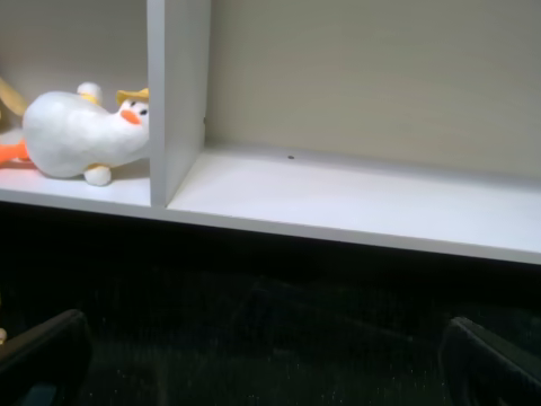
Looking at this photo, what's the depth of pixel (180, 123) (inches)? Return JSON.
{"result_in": 13.0}
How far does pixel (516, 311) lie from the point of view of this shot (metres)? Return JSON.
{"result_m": 0.371}
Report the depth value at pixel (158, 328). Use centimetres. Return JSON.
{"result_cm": 30.8}
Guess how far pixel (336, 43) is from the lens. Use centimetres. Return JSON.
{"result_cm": 43.6}
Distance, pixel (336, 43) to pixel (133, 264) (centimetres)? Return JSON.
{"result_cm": 33.9}
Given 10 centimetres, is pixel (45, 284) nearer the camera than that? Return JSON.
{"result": false}
